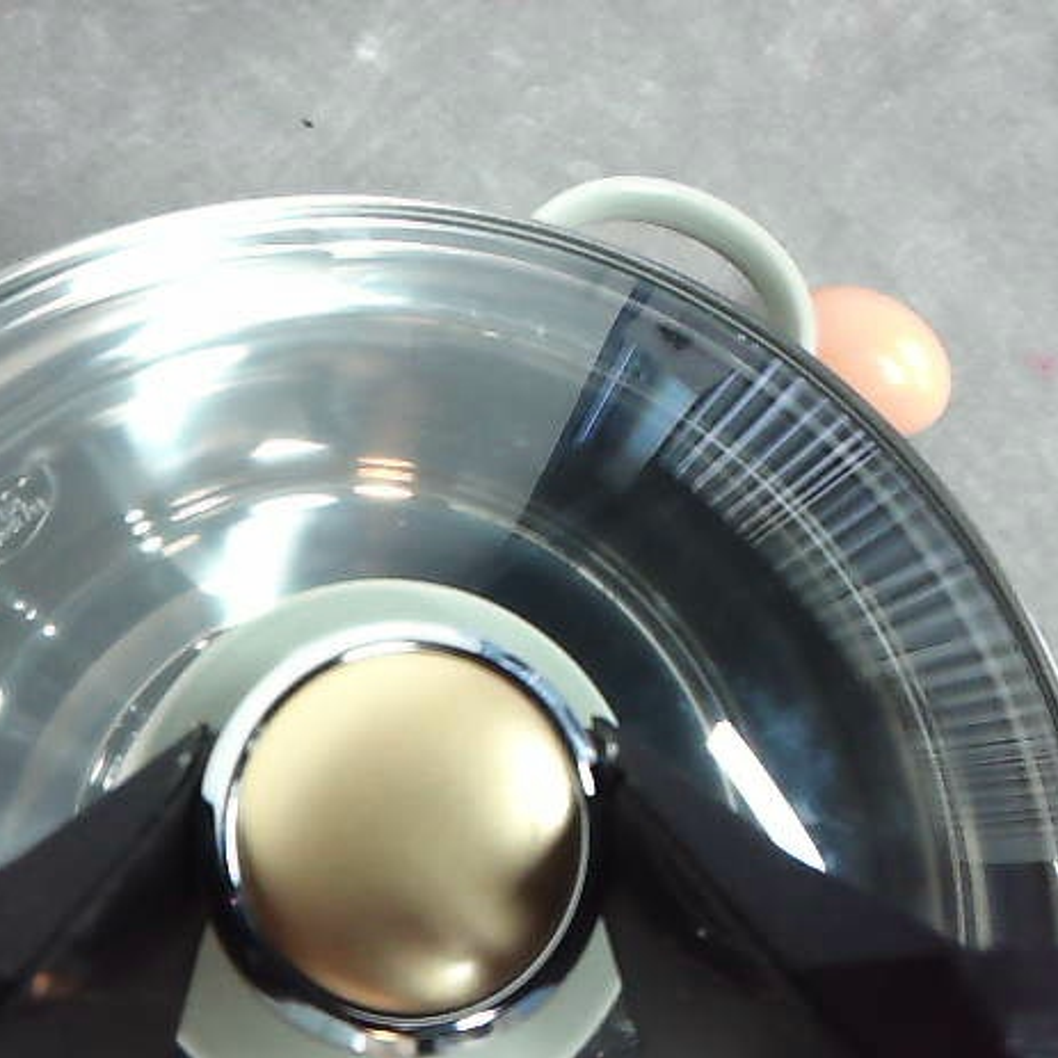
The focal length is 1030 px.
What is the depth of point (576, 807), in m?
0.111
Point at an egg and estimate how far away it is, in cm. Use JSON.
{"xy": [883, 355], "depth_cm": 33.0}
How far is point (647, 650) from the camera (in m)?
0.218
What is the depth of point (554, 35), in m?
0.394
